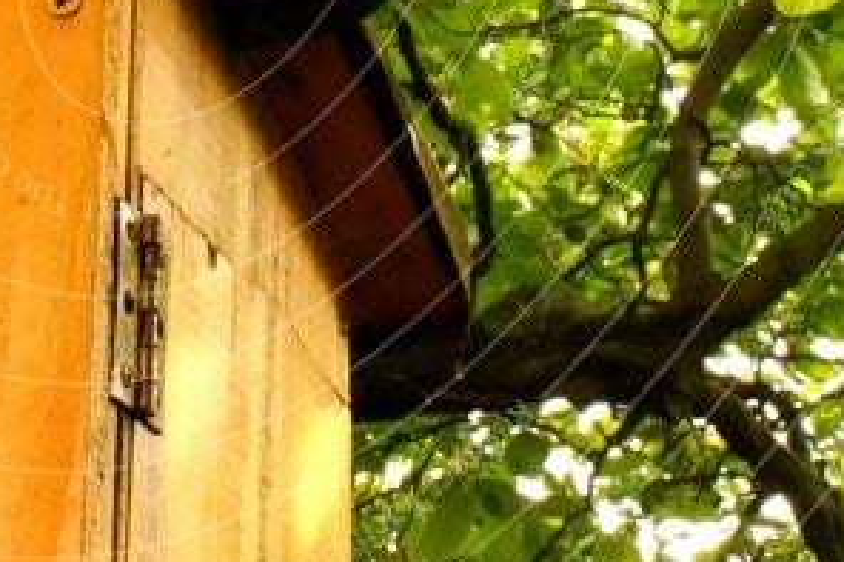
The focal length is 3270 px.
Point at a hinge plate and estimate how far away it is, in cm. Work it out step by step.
Pixel: (138, 315)
Endpoints: (138, 206), (141, 423)
Span in the image = √((141 - 138)² + (423 - 206)²) = 217 px
True span ≈ 4.3 cm
Distance from the camera = focal length × true span / span in the image = 3270 × 4.3 / 217 = 64.8 cm
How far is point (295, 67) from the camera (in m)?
0.767
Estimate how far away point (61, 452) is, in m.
0.627
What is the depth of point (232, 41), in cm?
74.6
